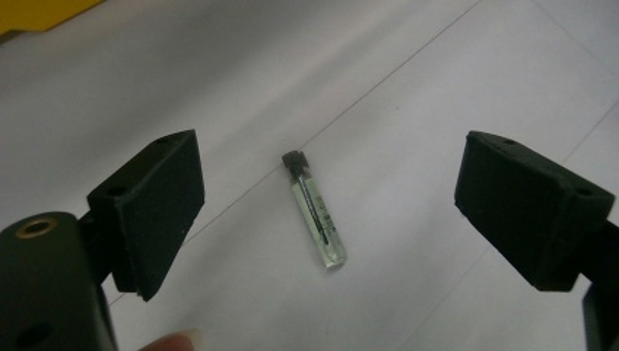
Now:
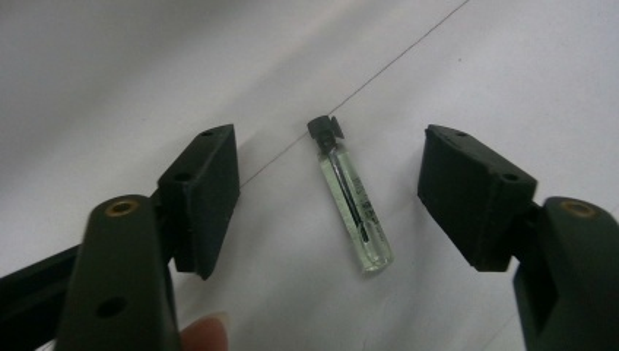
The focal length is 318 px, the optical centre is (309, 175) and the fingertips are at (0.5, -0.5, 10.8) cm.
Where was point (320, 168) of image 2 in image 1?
[292, 190]
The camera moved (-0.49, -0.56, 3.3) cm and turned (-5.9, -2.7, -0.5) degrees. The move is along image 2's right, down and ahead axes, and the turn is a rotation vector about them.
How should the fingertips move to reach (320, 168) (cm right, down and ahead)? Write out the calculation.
In image 1: (292, 190)
Lens distortion: small
Without the rotation = (292, 190) rotated by (5.9, 2.7, 0.5) degrees = (307, 157)
Shift in x = 307 - 320 = -13 px
Pixels from centre = 307 - 309 = -2 px
Depth = (focal length * move right - pixels from centre * move ahead) / shift = (318 * (-0.49) - (-2) * 3.3) / (-13) = (-155.82 - (-6.6)) / (-13) = -149.22 / (-13) = 11.5 cm
Right of the camera = (x - centre x) * depth / focal length = (320 - 309) * 11.5 / 318 = 0.4 cm
Down from the camera = (y - centre y) * depth / focal length = (168 - 175) * 11.5 / 318 = -0.3 cm
Offset = (right, down, depth) - fingertips = (0.4, -0.3, 11.5) - (0.5, -0.5, 10.8) = (-0.1, 0.2, 0.7) cm
Between the fingers? maybe
